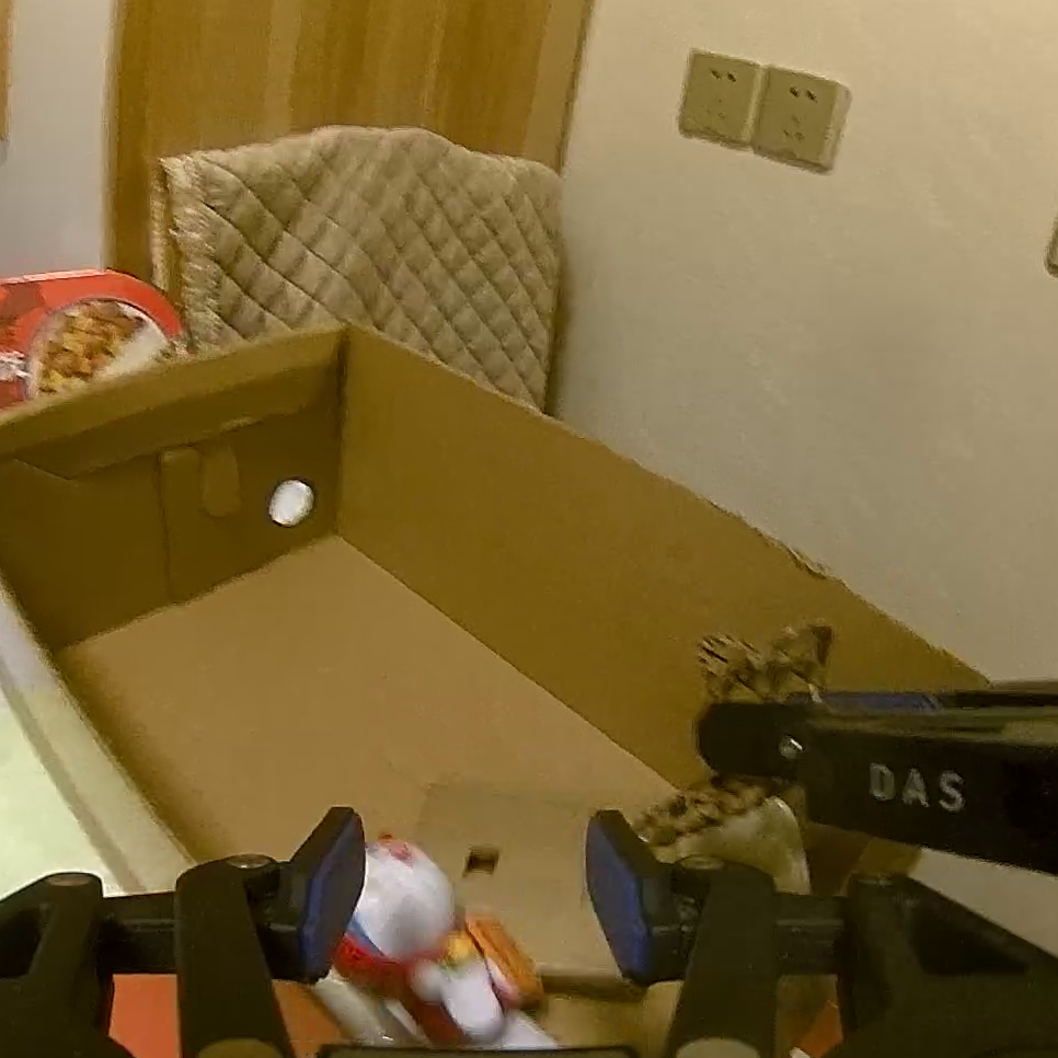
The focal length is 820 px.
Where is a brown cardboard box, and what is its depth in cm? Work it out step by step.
Location: (491, 606)
Opposite edges: (424, 359), (496, 793)
Size in the image = sqrt((496 - 424)^2 + (793 - 359)^2) = 440 px
Actual size ≈ 19.6 cm
Depth = focal length * actual size / size in the image = 820 * 19.6 / 440 = 36.5 cm
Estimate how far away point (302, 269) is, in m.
0.595
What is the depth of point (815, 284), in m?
0.660
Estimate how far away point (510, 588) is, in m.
0.379
